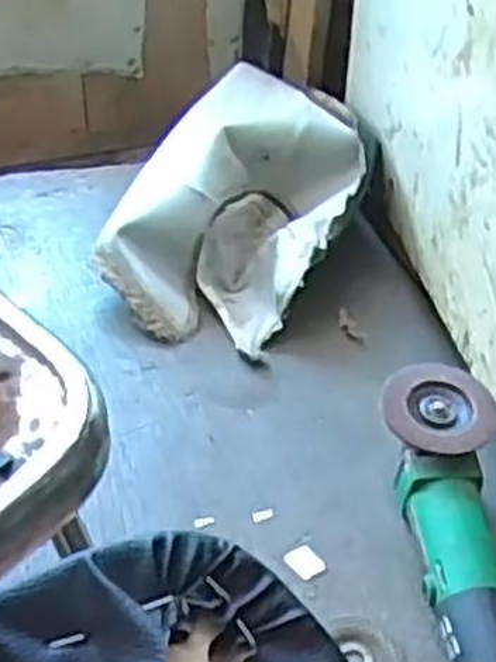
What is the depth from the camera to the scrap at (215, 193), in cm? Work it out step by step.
Opposite edges: (304, 90), (156, 339)
Real size across the line of sight ≈ 31.8 cm
Size in the image = √((304 - 156)² + (339 - 90)²) = 290 px
Focal length ≈ 990 px
Distance from the camera = focal length × real size / size in the image = 990 × 31.8 / 290 = 108.6 cm
